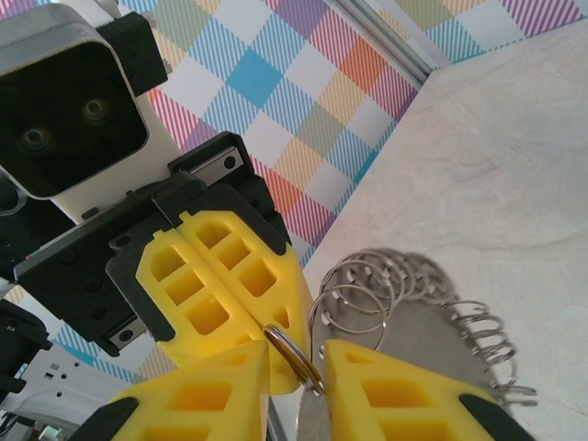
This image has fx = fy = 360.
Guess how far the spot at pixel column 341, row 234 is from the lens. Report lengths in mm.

706 mm

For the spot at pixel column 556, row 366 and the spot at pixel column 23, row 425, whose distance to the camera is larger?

The spot at pixel column 23, row 425

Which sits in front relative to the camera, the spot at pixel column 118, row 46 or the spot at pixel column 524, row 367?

The spot at pixel column 118, row 46

